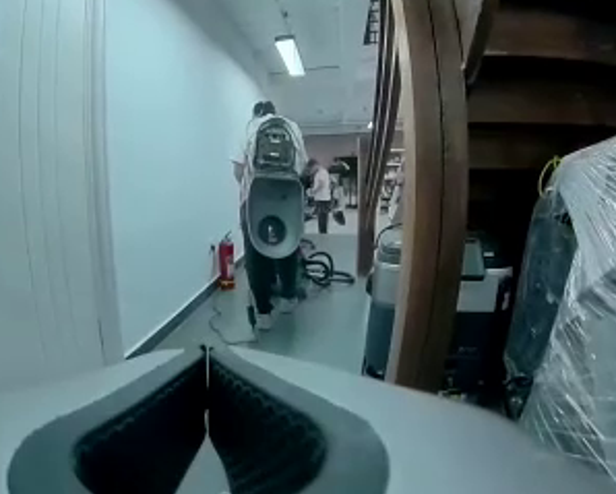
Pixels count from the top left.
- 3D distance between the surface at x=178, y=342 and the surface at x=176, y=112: 166 centimetres
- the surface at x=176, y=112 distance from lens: 193 centimetres
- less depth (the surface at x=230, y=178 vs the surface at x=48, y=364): the surface at x=48, y=364
